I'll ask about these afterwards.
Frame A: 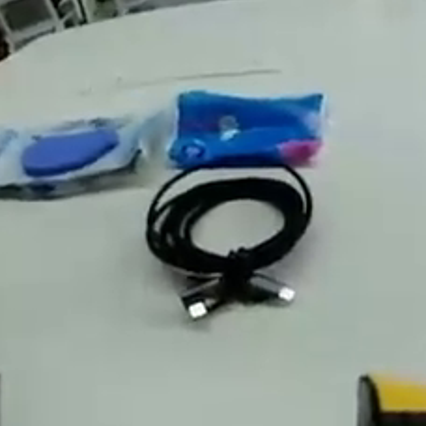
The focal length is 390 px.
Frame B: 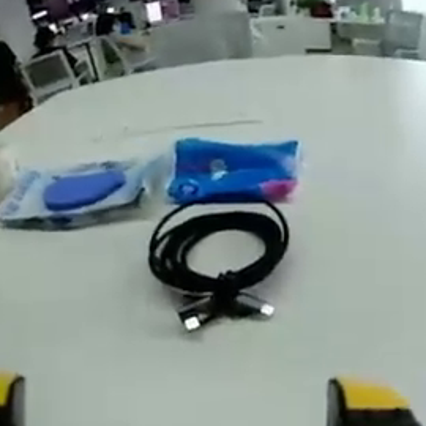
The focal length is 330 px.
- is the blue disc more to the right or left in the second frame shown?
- left
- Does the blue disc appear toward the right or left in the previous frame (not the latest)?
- left
